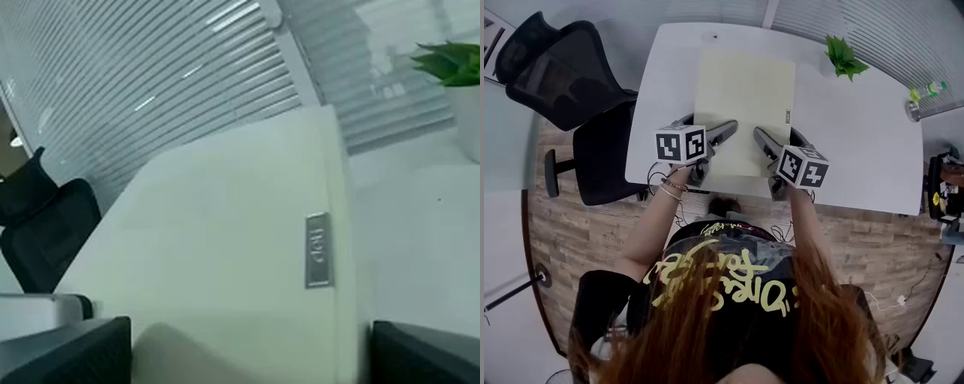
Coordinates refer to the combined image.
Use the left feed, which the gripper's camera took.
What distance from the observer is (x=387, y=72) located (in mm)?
384

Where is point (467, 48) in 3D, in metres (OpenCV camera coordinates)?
(0.263, -0.172, 0.217)

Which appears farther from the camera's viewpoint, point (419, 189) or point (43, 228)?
point (43, 228)

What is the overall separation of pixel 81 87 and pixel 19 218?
443 mm

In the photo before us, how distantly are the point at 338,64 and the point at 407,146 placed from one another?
0.188 metres

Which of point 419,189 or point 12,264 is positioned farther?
point 12,264

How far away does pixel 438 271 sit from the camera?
159 millimetres

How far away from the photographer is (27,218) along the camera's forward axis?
65.4cm

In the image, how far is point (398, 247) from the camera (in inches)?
7.95

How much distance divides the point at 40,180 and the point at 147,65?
0.424 meters

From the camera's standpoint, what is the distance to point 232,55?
0.486 metres

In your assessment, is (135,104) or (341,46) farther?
(135,104)

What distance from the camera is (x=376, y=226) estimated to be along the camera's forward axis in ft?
0.792

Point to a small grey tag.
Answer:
[317, 250]

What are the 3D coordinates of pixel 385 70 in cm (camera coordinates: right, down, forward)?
(24.8, -21.2, 38.3)

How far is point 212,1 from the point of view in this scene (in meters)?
0.448

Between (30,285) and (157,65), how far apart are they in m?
0.786

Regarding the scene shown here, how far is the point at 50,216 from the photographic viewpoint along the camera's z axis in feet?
2.125
